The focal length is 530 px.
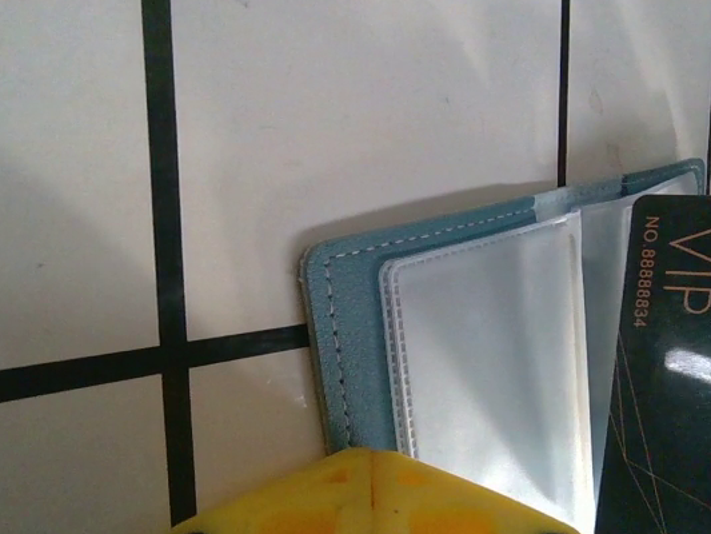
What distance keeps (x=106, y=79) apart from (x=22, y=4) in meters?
0.011

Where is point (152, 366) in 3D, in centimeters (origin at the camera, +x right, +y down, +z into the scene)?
(-2.9, 1.4, 7.4)

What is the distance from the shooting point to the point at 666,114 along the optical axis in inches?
6.66

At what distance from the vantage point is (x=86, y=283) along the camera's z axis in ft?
0.223

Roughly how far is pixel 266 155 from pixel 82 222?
2.9cm

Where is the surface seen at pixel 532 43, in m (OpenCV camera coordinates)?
(0.041, -0.052, 0.123)

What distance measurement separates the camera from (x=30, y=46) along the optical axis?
2.47 inches

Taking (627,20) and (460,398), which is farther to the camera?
(627,20)

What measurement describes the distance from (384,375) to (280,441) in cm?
2.1

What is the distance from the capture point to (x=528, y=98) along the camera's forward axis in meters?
0.124

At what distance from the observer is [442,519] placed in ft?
0.230

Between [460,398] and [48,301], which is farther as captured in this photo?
[460,398]

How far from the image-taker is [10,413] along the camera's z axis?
63mm

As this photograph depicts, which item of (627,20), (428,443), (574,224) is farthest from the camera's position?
(627,20)

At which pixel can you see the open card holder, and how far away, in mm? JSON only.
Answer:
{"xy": [467, 362], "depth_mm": 103}

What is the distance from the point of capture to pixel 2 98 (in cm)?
6.1

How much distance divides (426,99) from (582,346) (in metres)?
0.071

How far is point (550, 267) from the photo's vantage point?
0.117m
